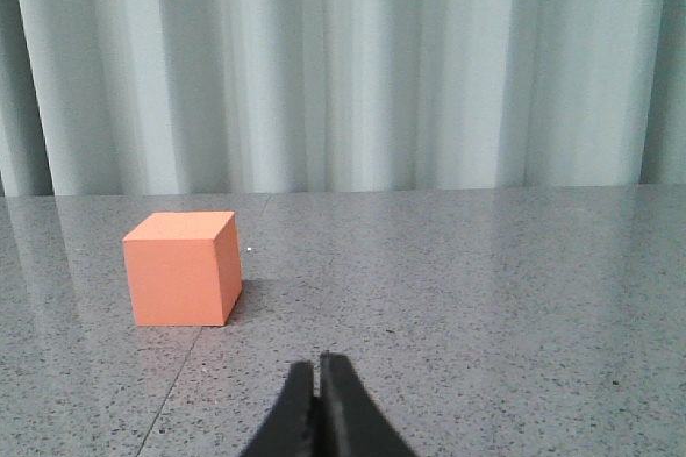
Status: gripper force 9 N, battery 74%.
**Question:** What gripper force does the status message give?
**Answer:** The gripper force is 9 N.

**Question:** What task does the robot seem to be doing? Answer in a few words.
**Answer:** Possibly approaching a block to grasp

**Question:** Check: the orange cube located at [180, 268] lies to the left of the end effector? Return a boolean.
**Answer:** true

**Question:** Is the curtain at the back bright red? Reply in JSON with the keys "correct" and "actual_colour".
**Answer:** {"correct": false, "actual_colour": "pale grey"}

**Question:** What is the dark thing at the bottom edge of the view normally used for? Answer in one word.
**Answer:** Gripping

